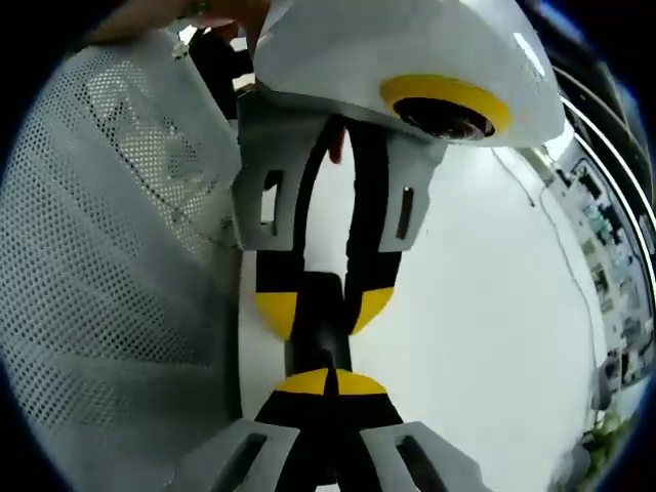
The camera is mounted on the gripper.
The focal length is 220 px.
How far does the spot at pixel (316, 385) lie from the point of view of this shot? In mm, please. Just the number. 84
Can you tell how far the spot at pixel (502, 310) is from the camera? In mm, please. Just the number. 188
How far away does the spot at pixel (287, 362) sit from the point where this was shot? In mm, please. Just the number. 132
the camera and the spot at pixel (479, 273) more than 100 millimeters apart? Yep.
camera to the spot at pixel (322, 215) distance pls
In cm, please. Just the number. 19.8
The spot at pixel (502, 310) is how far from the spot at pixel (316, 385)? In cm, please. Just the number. 23.1
